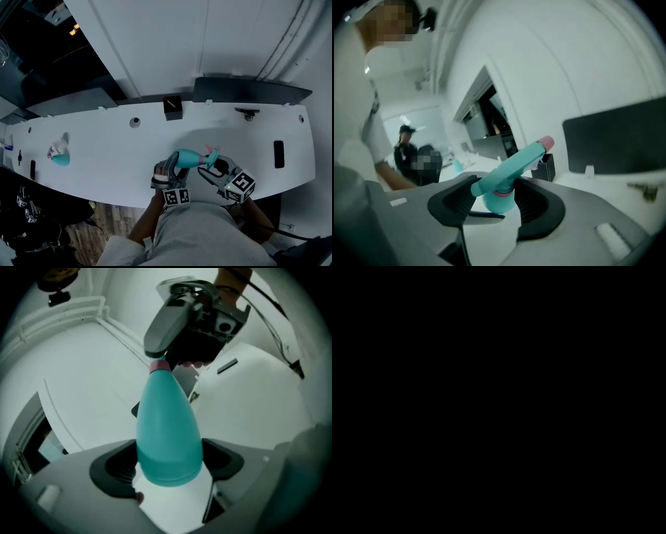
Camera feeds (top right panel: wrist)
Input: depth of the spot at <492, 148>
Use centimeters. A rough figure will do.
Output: 78 cm.
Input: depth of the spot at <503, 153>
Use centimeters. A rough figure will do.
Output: 66 cm.
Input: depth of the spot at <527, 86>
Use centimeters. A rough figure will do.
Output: 57 cm.
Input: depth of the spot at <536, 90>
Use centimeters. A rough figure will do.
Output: 53 cm.
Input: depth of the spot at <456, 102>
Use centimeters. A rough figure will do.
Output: 161 cm.
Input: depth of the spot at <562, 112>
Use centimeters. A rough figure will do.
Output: 46 cm.
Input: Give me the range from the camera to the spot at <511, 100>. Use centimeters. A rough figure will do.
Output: 70 cm.
